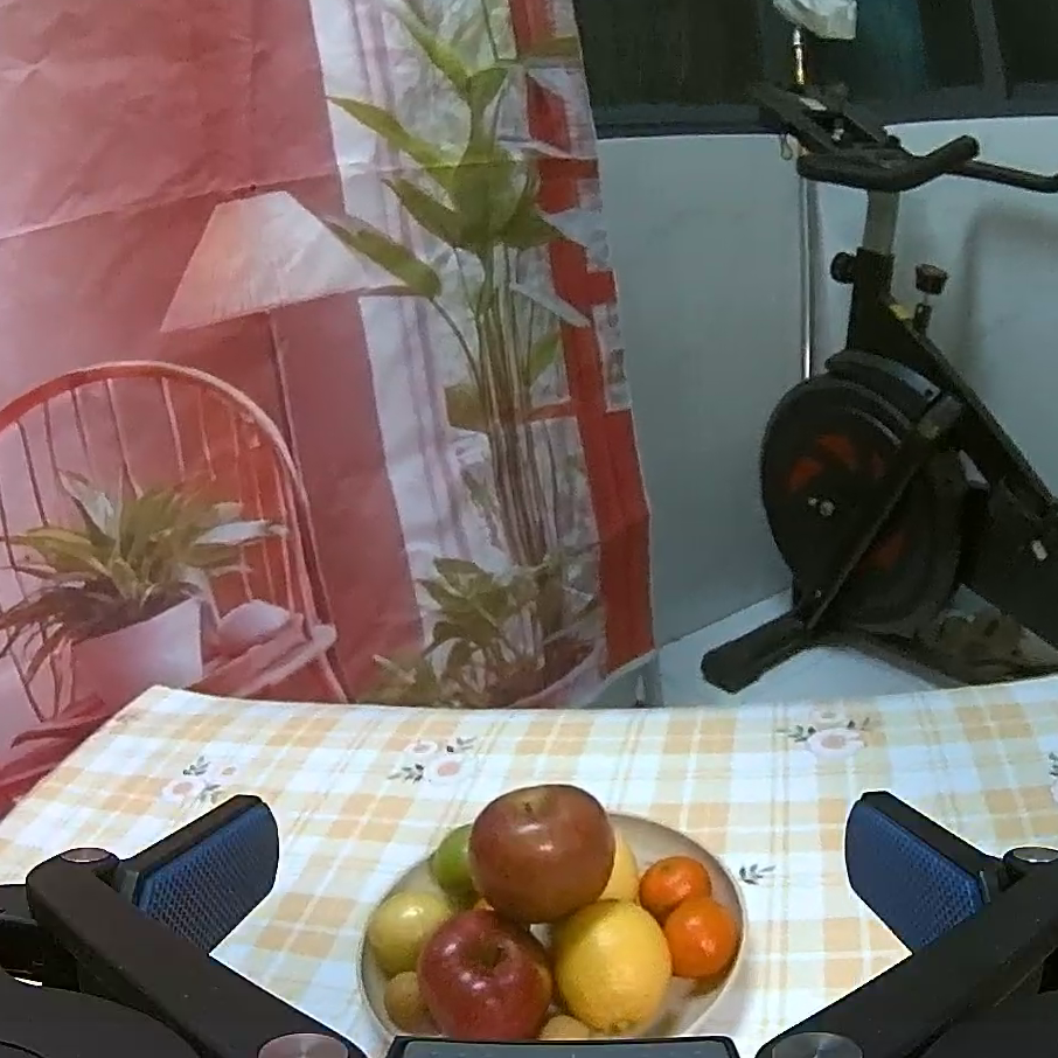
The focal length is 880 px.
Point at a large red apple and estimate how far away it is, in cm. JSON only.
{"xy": [542, 851], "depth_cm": 36.0}
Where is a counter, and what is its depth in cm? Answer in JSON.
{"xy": [954, 773], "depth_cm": 50.1}
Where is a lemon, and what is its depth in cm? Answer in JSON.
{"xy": [612, 962], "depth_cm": 35.4}
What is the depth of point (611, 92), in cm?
149.6
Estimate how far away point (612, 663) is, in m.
1.253
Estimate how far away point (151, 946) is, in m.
0.069
